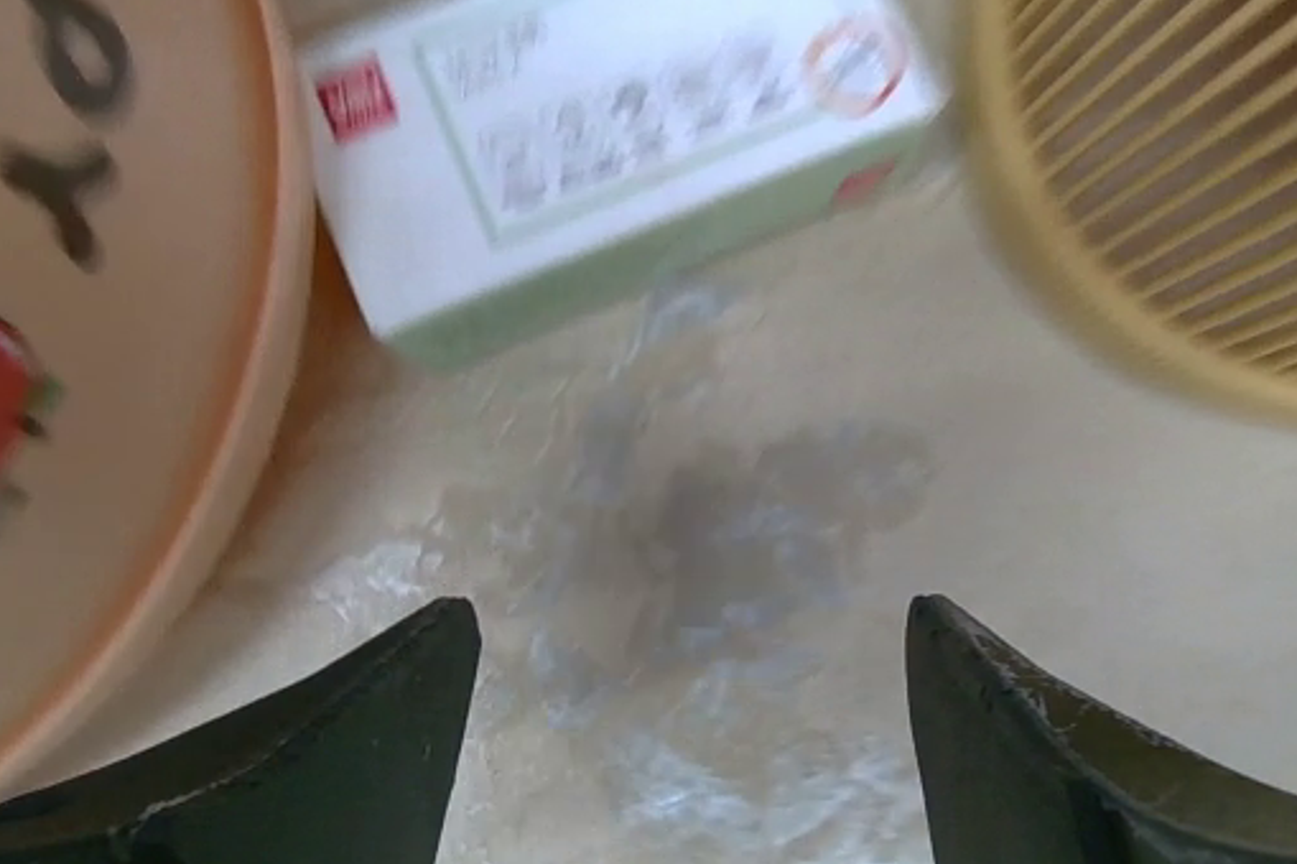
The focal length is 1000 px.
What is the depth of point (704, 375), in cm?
21.3
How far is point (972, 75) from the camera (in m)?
0.211
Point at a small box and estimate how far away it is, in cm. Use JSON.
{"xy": [574, 126], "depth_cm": 18.0}
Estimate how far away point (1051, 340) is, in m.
0.223
